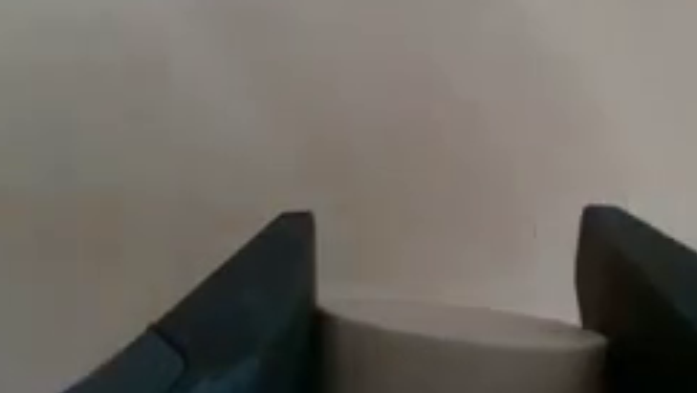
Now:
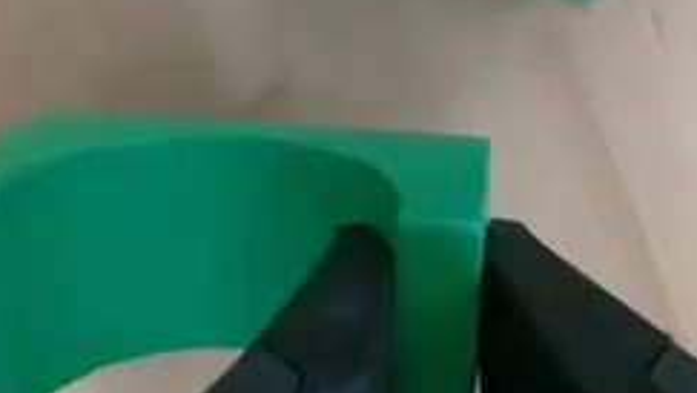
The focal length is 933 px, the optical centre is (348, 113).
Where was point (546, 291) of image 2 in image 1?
on the gripper
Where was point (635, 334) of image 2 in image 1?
on the gripper
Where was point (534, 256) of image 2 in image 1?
on the gripper
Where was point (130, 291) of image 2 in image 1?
out of view
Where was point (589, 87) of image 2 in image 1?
out of view
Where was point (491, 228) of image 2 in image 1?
on the gripper
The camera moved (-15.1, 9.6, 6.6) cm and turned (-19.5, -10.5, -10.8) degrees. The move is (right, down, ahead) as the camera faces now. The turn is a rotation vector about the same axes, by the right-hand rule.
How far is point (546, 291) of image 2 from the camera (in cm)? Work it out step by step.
Match in image 1: it moves with the camera, so can't triangulate
Depth ≈ 8.3 cm
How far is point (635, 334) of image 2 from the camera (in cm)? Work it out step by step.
Match in image 1: it moves with the camera, so can't triangulate
Depth ≈ 7.4 cm
